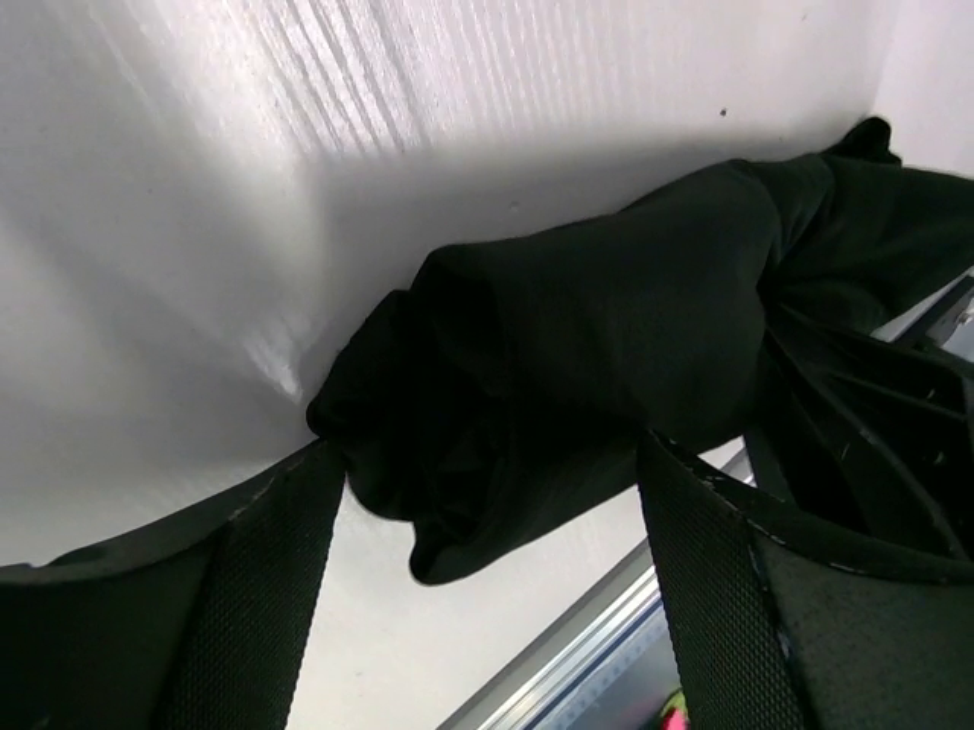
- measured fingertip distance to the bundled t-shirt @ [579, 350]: 3.3 cm
